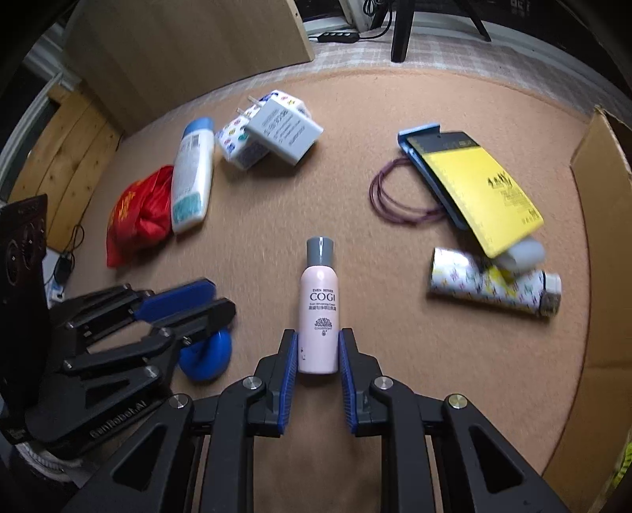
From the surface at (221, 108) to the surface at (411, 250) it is 0.30 m.
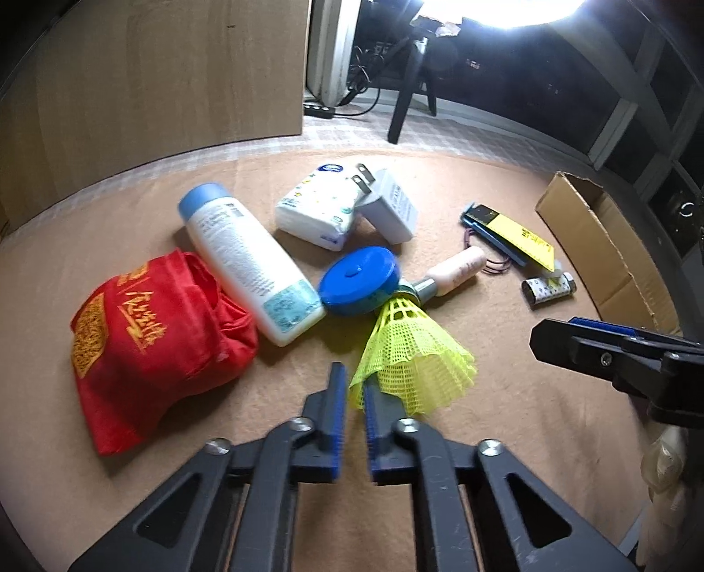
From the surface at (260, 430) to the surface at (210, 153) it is 0.30 m.
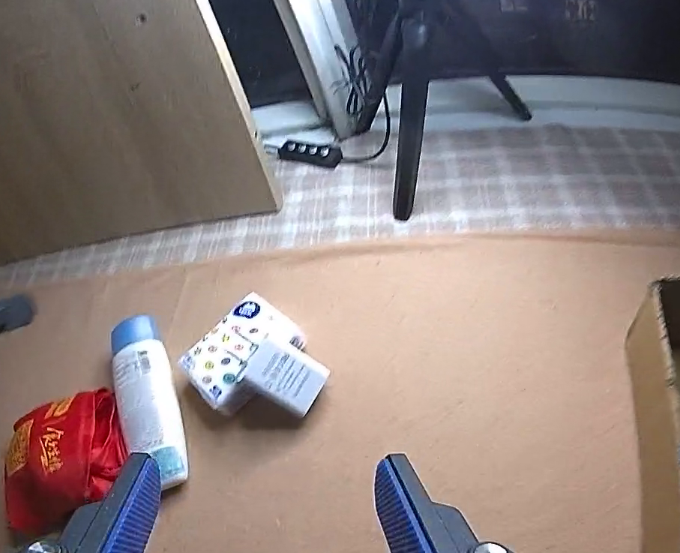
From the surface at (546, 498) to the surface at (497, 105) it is 0.37 m.
